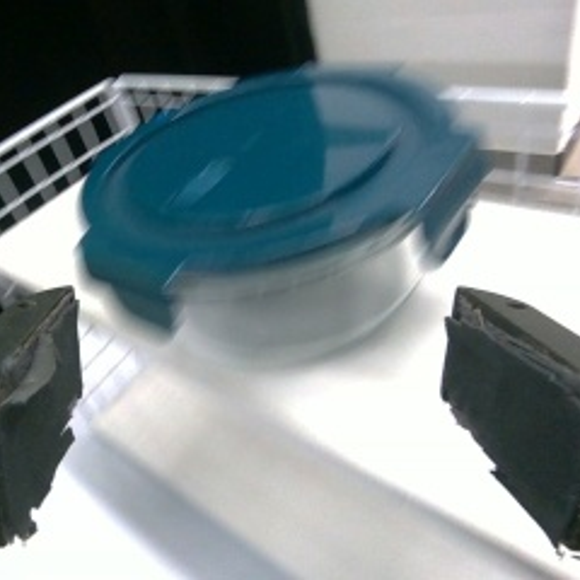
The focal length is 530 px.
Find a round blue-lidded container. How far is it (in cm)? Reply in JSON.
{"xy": [276, 204], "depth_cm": 17.3}
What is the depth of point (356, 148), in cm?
18.6
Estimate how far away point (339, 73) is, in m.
0.240
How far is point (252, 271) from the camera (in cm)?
15.6
